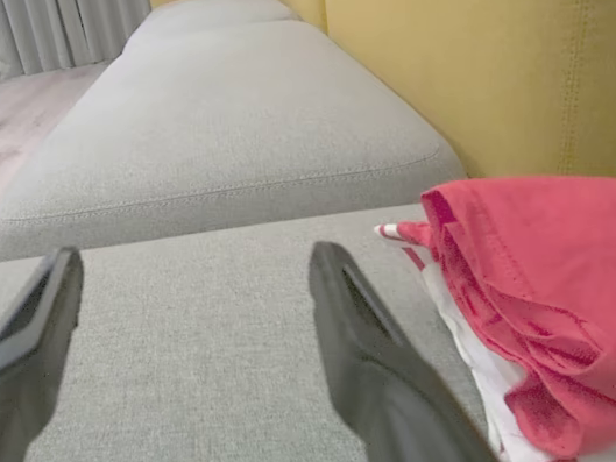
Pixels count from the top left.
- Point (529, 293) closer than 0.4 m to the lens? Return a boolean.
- true
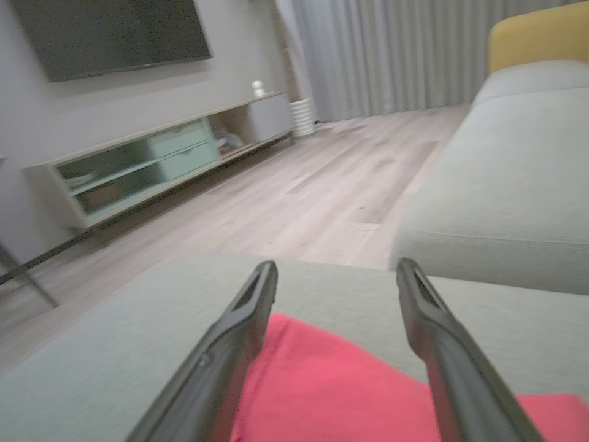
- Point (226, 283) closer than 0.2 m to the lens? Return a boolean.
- false
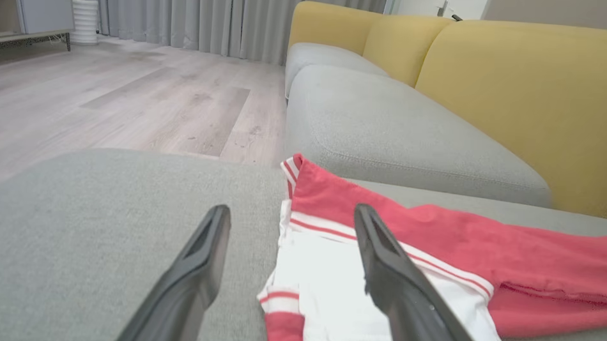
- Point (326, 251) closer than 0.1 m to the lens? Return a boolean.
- false
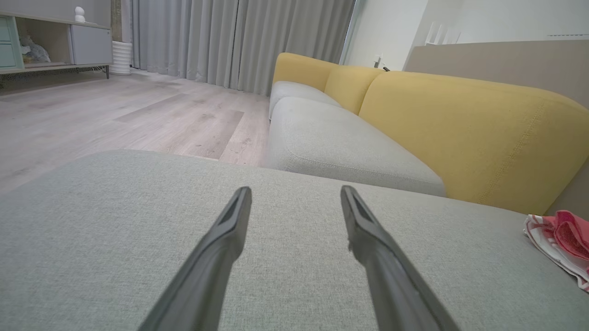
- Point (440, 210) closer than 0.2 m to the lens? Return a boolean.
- false
